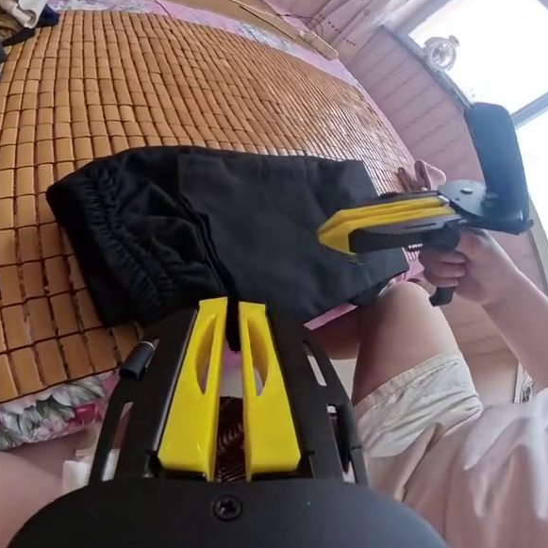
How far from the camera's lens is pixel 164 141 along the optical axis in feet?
1.207

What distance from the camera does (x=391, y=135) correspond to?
3.861 feet

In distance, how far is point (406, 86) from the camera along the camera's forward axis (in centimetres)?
154.7

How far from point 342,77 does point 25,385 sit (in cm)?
160.1

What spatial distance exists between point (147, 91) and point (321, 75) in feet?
2.864

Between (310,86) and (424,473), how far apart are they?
3.522ft

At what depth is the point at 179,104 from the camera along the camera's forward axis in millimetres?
428

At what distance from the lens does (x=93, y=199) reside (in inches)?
8.78

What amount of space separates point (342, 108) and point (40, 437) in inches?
47.30

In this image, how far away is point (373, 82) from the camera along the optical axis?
1.675m

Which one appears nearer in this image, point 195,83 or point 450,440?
point 450,440

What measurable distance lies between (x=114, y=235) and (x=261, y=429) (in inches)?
9.40

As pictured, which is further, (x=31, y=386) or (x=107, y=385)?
(x=107, y=385)

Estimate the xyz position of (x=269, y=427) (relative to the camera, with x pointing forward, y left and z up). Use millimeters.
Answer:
(66, 0, -42)

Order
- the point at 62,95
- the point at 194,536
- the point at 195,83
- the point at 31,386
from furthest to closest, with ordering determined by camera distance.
the point at 195,83, the point at 62,95, the point at 31,386, the point at 194,536

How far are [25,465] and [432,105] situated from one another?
2.376 meters

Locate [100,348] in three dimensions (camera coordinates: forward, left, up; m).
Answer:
(0.222, 0.173, -0.072)

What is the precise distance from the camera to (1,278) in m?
0.179

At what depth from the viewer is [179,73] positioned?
0.468m

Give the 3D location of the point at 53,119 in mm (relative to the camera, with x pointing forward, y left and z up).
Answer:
(271, 315, 244)

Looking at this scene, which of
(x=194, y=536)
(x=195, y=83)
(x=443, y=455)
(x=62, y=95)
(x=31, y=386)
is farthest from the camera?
(x=195, y=83)

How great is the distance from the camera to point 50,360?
18.8cm

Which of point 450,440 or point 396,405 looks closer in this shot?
point 450,440
